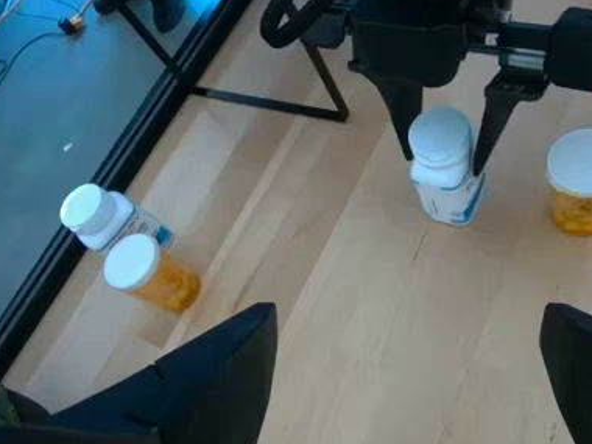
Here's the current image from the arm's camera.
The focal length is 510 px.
In the gripper's forward direction, the gap from the tips to the white bottle near x=441, y=134 measures 229mm.
The arm's lateral step to align the jaws with the white cap near x=586, y=156 is 124mm right.
To grasp the white bottle near x=441, y=134, the jaws have to slide right.
In the wrist camera image, the vertical offset of the white bottle near x=441, y=134 from the gripper's pointing line is 12mm up.
The distance from the camera to the white cap near x=586, y=156 is 301mm.
